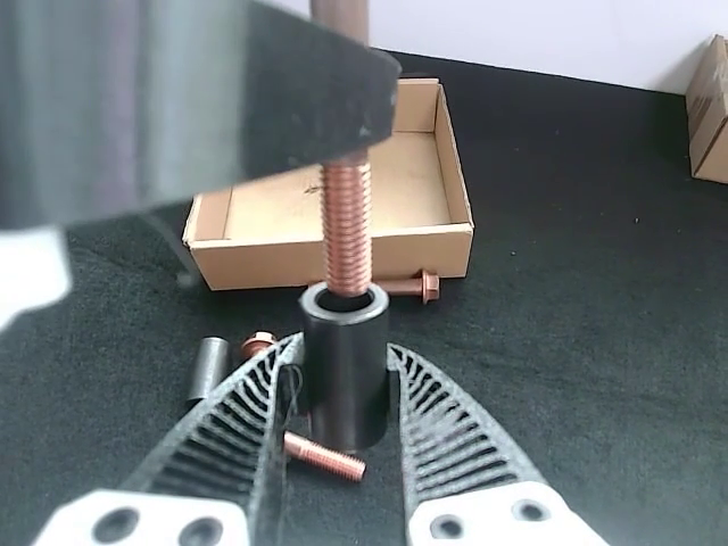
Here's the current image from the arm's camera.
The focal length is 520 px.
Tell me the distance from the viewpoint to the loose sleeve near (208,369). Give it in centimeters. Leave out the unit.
26.8
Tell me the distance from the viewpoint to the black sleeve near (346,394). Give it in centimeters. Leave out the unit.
11.3
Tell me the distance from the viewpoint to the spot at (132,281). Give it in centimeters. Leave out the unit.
31.5
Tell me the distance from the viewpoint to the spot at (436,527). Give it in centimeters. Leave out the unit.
7.4
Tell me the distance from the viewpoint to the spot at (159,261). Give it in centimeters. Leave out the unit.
32.6
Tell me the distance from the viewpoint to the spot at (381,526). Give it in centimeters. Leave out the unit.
22.8
